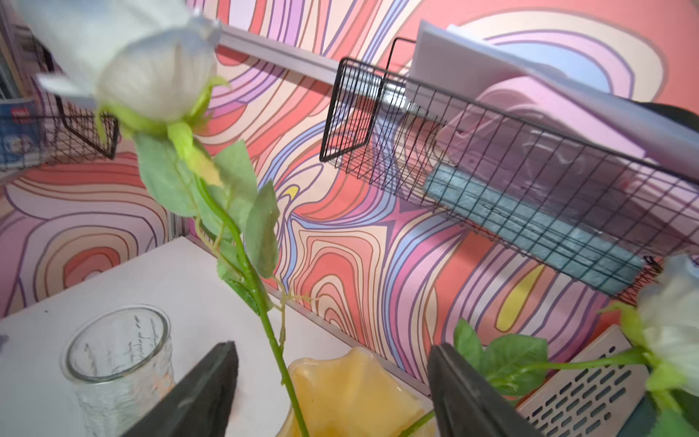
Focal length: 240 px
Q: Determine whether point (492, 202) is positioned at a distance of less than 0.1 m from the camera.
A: Nope
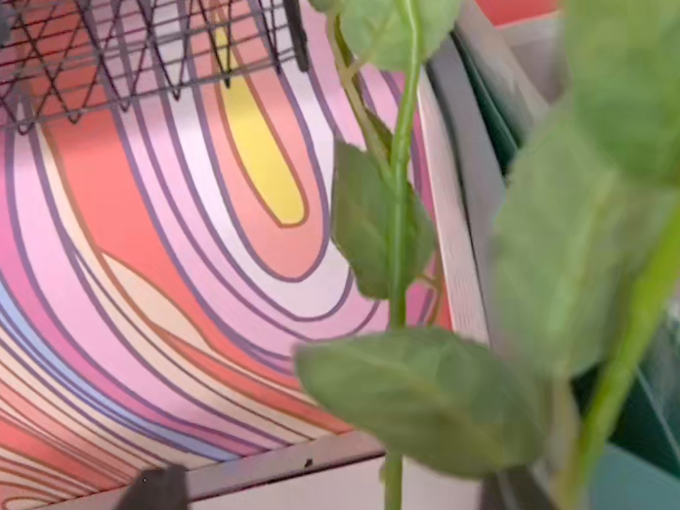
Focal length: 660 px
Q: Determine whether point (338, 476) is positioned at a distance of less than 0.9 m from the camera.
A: Yep
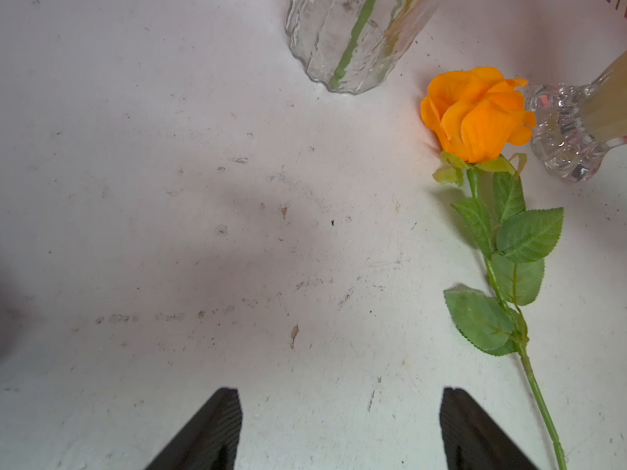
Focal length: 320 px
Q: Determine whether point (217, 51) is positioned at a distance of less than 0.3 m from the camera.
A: Yep
